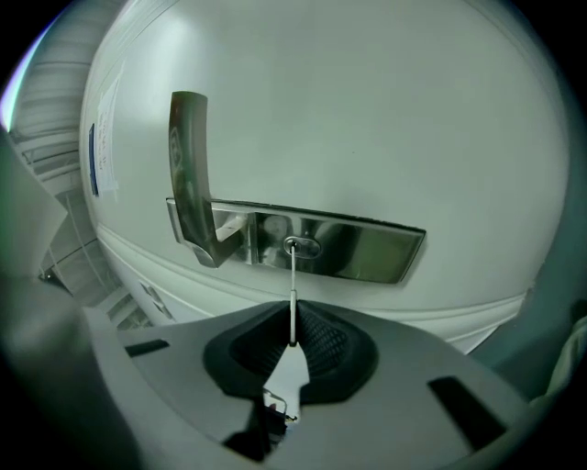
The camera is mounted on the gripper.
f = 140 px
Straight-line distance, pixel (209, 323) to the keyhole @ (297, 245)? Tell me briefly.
About 4.0 inches.
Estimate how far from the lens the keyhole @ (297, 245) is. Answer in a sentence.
I'd say 5.5 inches.
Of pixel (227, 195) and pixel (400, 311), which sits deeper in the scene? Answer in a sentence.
Pixel (400, 311), it's more distant.
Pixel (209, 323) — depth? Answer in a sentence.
Its depth is about 2.4 inches.
